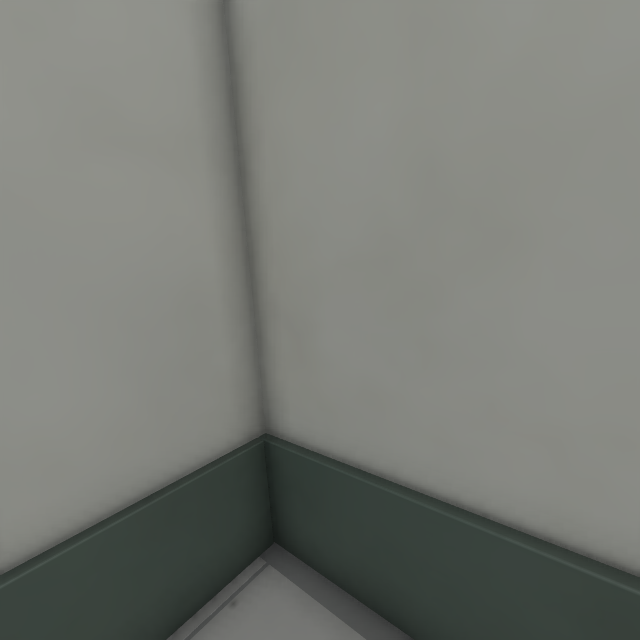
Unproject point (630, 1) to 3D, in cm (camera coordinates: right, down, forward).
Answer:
(13.4, -13.7, 13.9)

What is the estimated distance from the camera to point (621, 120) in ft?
0.477

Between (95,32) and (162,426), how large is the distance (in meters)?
0.290

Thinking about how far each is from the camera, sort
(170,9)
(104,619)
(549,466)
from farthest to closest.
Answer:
(170,9) → (104,619) → (549,466)

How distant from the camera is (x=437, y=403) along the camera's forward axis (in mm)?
221

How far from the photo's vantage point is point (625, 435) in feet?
0.526

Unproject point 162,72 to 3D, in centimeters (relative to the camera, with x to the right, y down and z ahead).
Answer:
(-12.6, -19.8, 25.7)

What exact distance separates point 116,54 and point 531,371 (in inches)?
13.76

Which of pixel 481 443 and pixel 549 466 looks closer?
pixel 549 466

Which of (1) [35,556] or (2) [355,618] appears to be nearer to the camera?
(1) [35,556]

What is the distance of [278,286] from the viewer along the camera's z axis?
0.305 meters

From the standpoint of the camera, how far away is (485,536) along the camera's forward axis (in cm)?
20.1

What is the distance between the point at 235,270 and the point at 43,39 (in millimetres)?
193

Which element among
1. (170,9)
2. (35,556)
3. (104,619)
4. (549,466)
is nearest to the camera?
(549,466)

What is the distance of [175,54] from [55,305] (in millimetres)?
222

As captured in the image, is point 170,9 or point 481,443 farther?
point 170,9

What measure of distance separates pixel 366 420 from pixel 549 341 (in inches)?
5.57

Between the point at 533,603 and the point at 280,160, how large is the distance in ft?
1.167

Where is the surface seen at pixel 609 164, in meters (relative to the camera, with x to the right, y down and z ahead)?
(0.135, -0.072, 0.150)

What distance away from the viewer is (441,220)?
202mm

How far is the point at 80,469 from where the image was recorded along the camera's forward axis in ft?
0.732

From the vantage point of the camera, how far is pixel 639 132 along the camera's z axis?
14.2 centimetres

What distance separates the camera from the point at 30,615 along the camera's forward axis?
196 millimetres
